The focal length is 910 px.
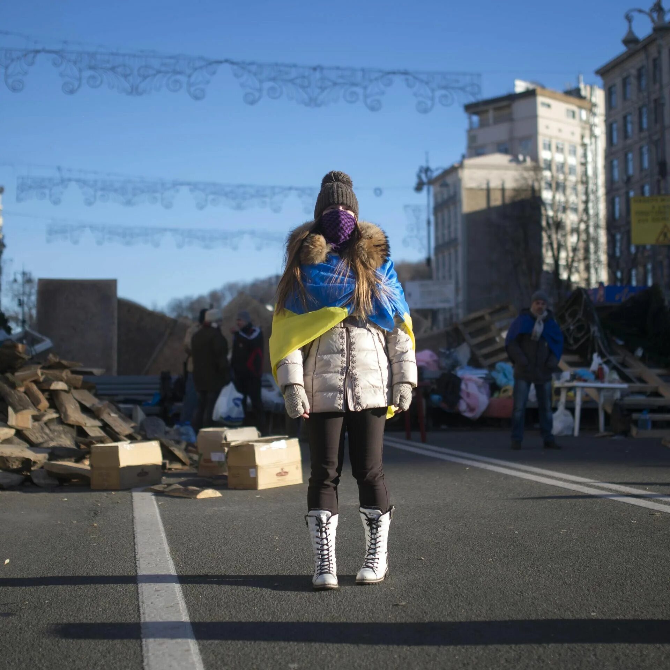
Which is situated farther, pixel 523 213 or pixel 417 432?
pixel 523 213

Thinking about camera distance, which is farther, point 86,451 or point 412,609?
point 86,451

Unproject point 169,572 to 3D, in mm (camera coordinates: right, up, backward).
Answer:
(-846, -1214, -4652)

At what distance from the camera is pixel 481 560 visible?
4.70 meters

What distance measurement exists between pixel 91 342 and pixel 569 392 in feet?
32.8

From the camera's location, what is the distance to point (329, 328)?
433 cm

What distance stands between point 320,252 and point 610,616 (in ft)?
6.79

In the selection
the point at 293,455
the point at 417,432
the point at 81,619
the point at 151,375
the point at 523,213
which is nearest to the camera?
the point at 81,619

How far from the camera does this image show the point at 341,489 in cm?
780

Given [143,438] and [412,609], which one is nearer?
[412,609]

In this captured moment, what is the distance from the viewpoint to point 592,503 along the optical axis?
646 centimetres

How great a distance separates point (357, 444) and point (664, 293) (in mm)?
18195

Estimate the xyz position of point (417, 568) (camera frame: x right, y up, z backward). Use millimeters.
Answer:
(417, -1175, -4578)

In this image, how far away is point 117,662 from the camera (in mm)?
3250

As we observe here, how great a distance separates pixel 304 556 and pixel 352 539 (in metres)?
0.51

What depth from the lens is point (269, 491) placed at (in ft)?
25.9

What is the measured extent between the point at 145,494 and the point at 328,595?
4.13 metres

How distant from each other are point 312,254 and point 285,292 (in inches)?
9.3

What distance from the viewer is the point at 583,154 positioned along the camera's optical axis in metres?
62.4

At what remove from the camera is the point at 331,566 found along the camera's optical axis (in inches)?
167

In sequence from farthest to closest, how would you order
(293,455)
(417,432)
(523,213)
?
1. (523,213)
2. (417,432)
3. (293,455)

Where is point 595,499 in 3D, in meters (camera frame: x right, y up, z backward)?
(1.90, -1.20, -6.66)

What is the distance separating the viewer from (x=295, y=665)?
3176mm
